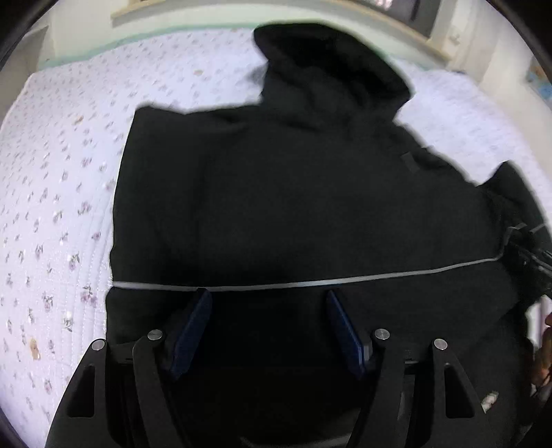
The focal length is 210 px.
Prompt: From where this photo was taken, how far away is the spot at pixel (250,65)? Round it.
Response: Around 26cm.

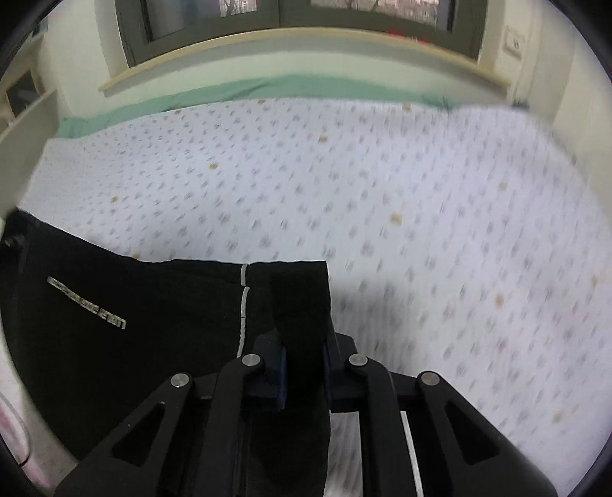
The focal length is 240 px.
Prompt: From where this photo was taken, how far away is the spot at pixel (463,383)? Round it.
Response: Around 18cm.

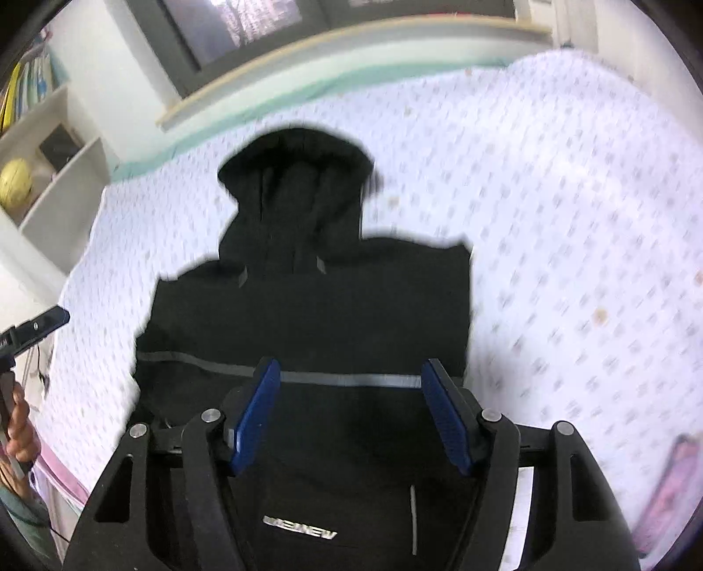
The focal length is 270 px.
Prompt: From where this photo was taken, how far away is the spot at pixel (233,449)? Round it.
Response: Around 6cm.

